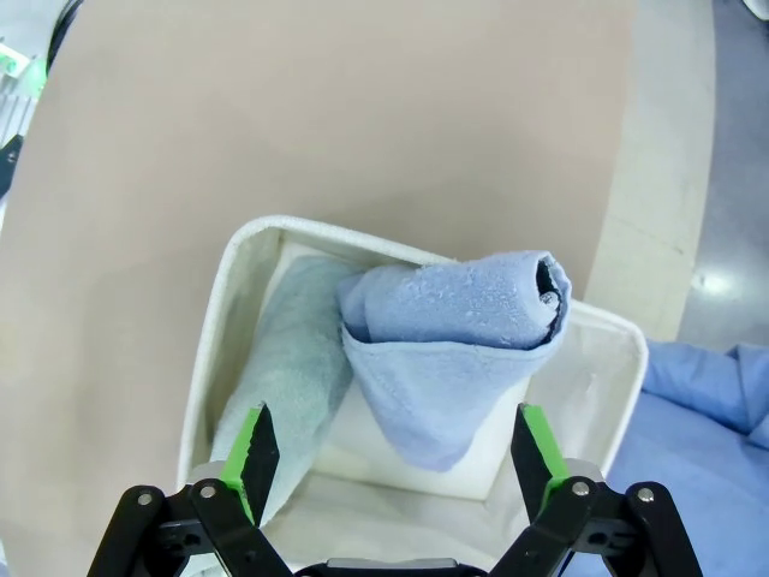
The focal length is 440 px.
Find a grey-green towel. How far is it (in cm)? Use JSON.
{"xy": [282, 374], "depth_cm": 26.9}
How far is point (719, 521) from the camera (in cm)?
26.8
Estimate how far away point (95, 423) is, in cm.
35.3
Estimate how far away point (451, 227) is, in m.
0.38
